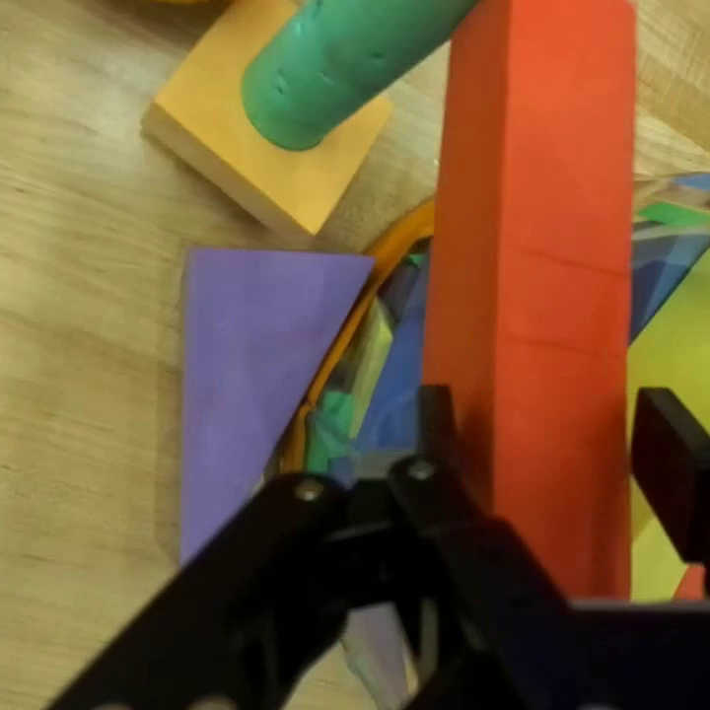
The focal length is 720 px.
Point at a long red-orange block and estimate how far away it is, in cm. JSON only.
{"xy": [533, 193], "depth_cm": 16.5}
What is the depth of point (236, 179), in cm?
29.0
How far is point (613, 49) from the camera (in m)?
0.178
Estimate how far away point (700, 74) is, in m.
0.389
